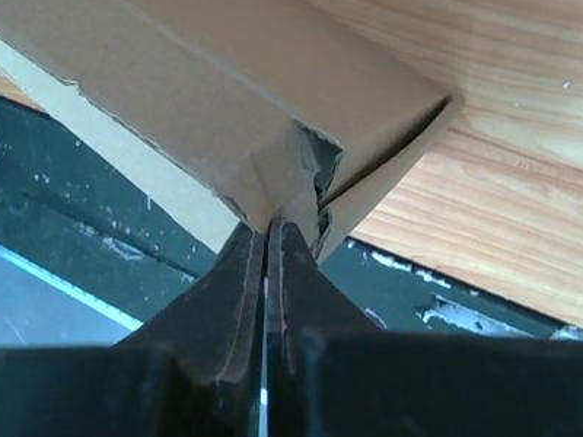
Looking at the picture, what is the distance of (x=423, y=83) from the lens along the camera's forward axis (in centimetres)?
24.6

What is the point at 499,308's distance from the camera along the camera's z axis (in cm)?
28.7

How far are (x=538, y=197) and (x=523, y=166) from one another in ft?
0.05

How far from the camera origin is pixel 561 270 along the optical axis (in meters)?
0.27

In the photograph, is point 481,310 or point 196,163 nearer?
point 196,163

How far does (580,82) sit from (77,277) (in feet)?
1.08

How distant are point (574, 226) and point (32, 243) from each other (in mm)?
346

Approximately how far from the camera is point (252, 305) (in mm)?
95

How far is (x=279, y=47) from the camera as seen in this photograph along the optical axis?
0.653 ft

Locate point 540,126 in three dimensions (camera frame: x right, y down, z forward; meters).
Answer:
(0.097, -0.037, 0.246)

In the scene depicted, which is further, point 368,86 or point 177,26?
point 368,86

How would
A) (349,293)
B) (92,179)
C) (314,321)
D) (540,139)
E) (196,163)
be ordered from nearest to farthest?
1. (314,321)
2. (196,163)
3. (540,139)
4. (349,293)
5. (92,179)

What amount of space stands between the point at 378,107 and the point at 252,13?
2.30 inches

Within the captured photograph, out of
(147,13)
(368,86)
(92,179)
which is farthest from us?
(92,179)

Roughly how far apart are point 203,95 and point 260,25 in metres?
0.06

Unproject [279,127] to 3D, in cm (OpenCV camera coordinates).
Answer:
(-0.3, -2.3, 15.8)

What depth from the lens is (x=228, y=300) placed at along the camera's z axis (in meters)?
0.10

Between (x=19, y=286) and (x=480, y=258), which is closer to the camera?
(x=480, y=258)

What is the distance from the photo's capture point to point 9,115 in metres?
0.40

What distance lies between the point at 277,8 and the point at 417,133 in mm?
74

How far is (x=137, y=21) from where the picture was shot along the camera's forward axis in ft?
0.56

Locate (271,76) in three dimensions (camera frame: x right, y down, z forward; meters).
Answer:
(-0.006, -0.041, 0.175)

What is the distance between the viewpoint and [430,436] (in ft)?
0.11
